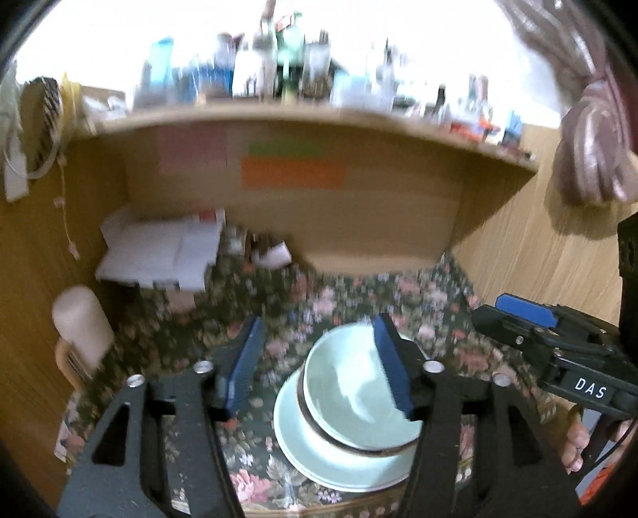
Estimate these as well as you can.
(1) Depth estimate for the back wall at pixel (319, 223), please. [cm] No need to be exact. Digits only.
Solution: 51
(2) How much farther from the viewer is the pale green bowl at pixel (351, 394) than the pale green plate at pixel (316, 458) in cm? No need to be exact. Digits only.
Solution: 5
(3) Based on this photo, what's the distance between the cluttered shelf at pixel (298, 111) and the floral cloth at pixel (286, 314) in cm? No need to be exact. Digits only.
Solution: 33
(4) Distance from camera: which is greater, pixel (283, 136) or the cluttered shelf at pixel (298, 111)?
Solution: pixel (283, 136)
(5) I need the actual distance from the pale green bowl at pixel (351, 394) to the pale green plate at pixel (316, 458), not the on-screen one. [cm] No need to be exact. Digits only.
Solution: 8
(6) What's the camera's distance to the floral cloth at pixel (286, 314) in cm? No need to be exact. Digits only.
Solution: 43
(7) In this picture, how far from the camera is pixel (170, 119) in cm? No need to be exact. Digits only.
Solution: 20
